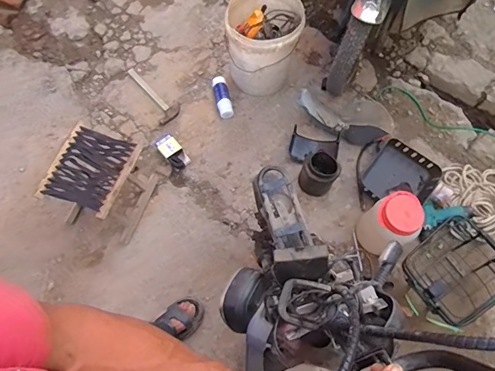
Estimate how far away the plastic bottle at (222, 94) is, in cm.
175.4
